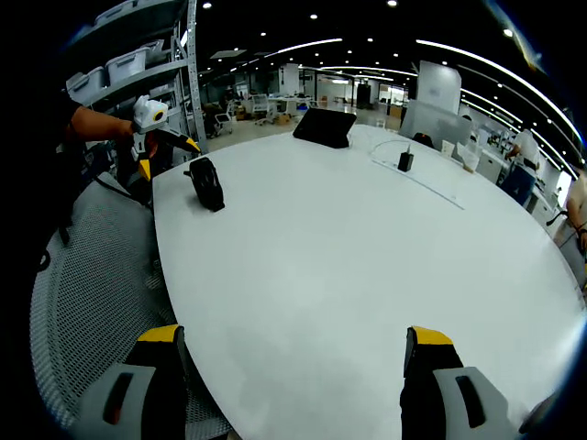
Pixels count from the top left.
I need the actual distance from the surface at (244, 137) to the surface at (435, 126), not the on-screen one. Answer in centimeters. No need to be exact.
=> 304 centimeters
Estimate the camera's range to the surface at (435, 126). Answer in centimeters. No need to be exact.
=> 83 centimeters
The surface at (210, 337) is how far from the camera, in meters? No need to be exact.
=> 0.17 meters
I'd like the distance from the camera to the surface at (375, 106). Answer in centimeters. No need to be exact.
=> 453 centimeters
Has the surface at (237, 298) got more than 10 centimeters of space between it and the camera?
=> yes
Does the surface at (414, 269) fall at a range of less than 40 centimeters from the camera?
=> yes
